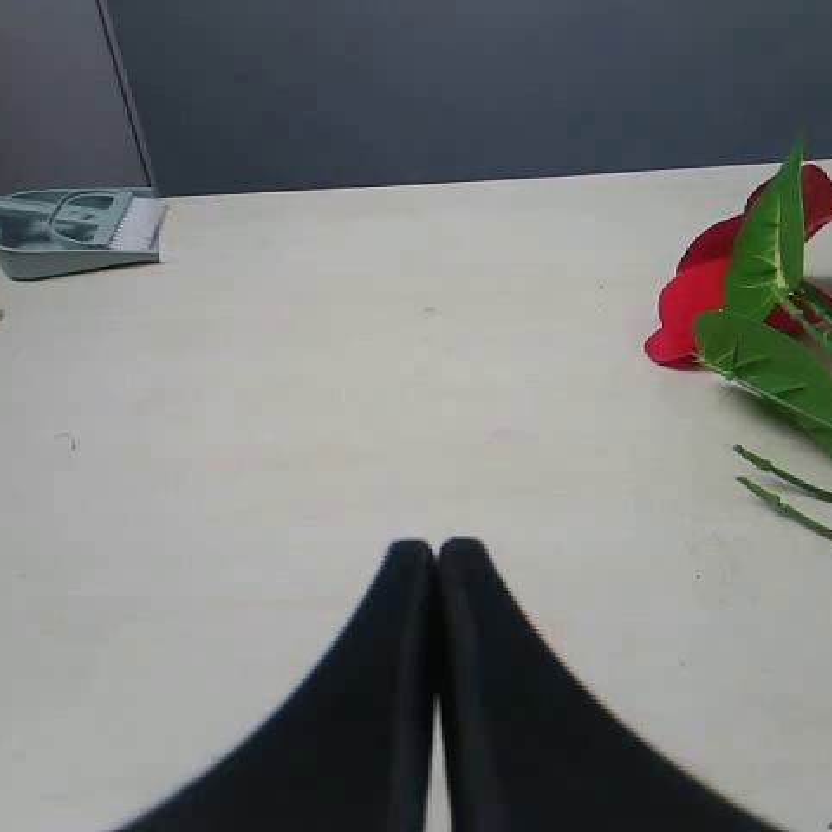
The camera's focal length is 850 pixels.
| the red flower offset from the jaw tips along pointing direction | 32.8 cm. |
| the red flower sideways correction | 13.8 cm right. |
